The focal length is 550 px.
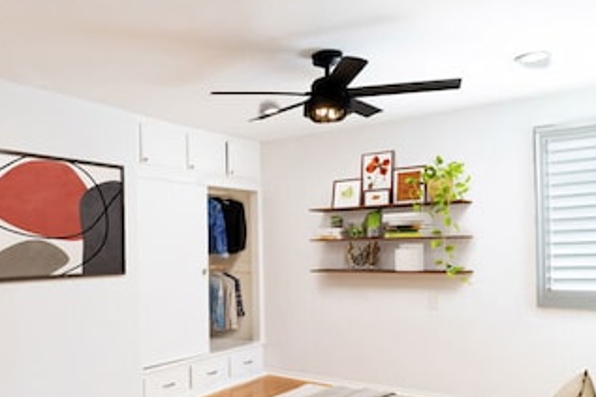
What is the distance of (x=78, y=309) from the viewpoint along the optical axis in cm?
363

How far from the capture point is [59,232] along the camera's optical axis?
354 centimetres

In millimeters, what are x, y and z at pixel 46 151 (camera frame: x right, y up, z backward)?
(-1717, 329, -3518)

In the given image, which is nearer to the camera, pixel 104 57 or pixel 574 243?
pixel 104 57

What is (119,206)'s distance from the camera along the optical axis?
4027 millimetres

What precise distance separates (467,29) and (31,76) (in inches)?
98.8

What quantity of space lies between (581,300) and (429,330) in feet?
3.57

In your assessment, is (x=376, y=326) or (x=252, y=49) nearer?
(x=252, y=49)

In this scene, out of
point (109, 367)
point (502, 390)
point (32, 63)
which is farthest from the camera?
point (502, 390)

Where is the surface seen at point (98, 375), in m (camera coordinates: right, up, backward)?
(-1.47, -1.31, -3.75)

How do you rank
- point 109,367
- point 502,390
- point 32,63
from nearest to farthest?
point 32,63, point 109,367, point 502,390

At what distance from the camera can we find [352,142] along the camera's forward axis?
17.4 ft

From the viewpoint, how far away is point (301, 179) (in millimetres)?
5540

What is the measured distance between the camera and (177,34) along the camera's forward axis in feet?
9.41

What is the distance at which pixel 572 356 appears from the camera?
443 centimetres

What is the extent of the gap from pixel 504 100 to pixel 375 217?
1311mm

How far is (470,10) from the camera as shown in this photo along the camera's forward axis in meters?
2.94

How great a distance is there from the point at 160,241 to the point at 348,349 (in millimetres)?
2052

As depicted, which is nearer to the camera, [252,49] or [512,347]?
[252,49]

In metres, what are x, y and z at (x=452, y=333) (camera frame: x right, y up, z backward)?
(1.22, -1.14, -4.81)

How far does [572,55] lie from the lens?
3770 mm

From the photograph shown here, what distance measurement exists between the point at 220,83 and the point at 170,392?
8.35ft

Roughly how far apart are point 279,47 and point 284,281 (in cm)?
290
